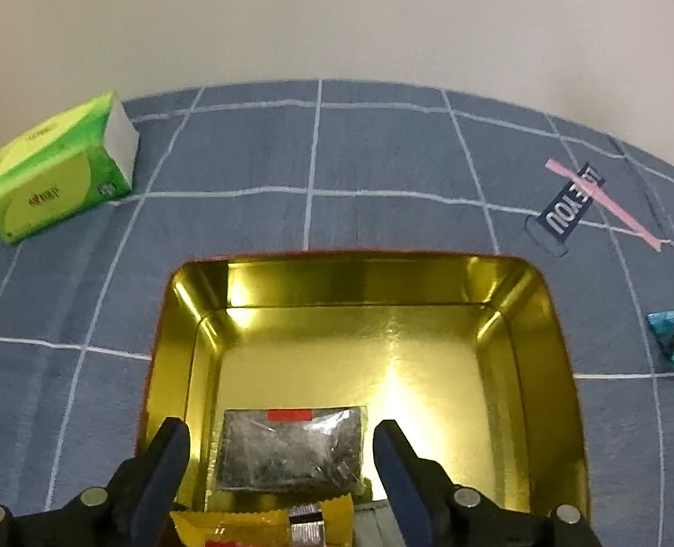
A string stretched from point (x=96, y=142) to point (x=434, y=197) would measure 9.6 inches.
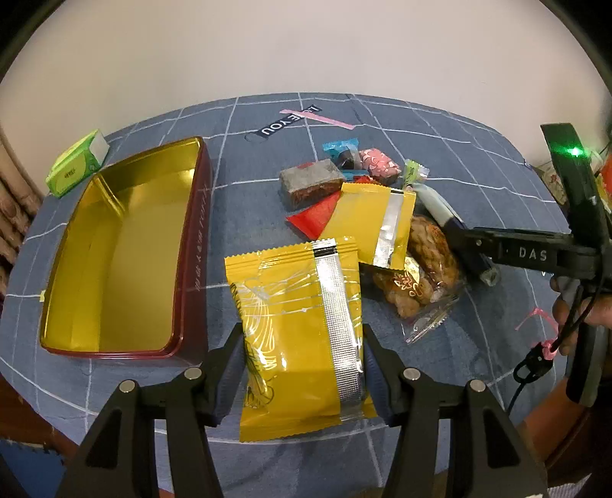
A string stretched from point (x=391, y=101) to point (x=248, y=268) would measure 20.5 inches.
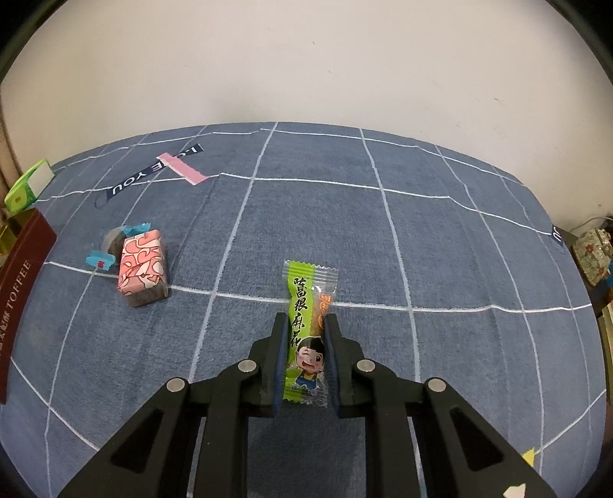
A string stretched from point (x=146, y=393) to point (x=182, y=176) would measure 8.4 inches.
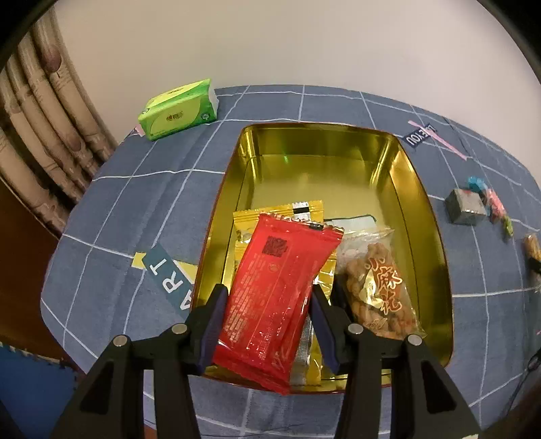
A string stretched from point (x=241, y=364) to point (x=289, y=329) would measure 1.3 inches.
